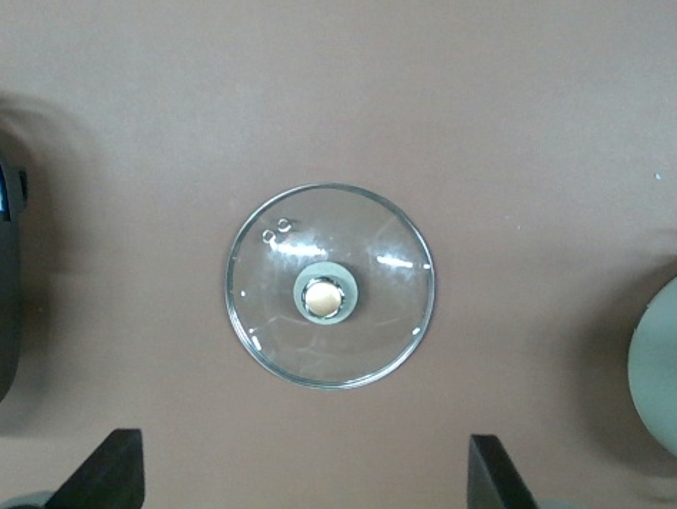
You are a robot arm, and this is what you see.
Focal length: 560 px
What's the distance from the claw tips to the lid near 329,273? I estimate 17.0 in.
